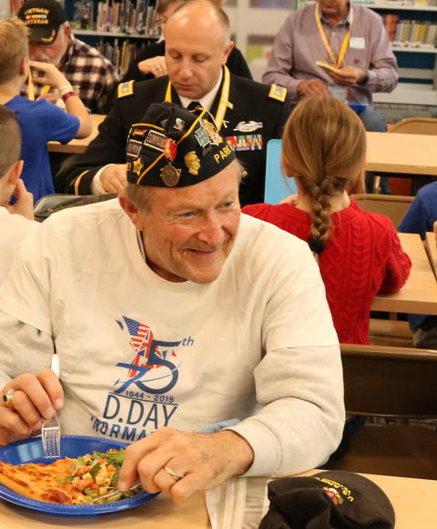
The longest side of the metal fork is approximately 0.17m.
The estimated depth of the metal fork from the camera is 1.73m.
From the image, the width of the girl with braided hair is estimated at 0.28m.
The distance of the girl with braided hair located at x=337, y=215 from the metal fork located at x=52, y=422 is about 0.84m.
